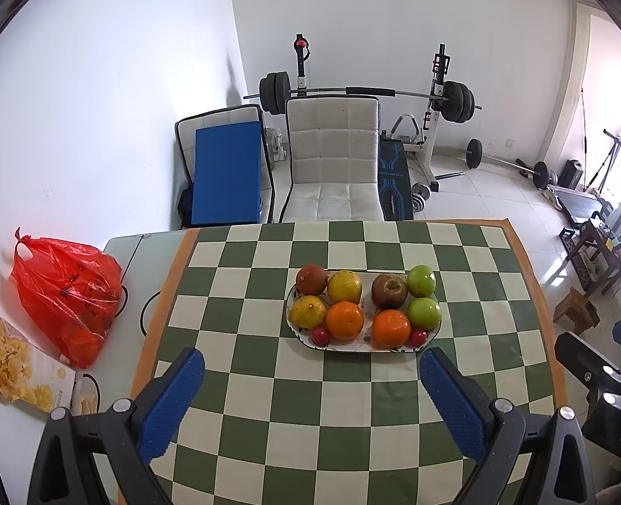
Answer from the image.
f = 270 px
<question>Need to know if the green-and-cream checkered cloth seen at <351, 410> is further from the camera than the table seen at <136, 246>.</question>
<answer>no</answer>
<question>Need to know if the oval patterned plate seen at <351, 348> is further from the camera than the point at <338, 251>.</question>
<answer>no</answer>
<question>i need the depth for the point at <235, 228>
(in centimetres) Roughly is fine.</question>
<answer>63 centimetres</answer>
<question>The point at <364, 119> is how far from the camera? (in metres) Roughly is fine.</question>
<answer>0.99 metres</answer>
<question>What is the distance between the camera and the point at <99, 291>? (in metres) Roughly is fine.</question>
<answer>0.44 metres</answer>
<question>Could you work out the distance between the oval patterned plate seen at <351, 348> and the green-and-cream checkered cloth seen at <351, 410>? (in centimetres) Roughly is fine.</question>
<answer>10 centimetres</answer>
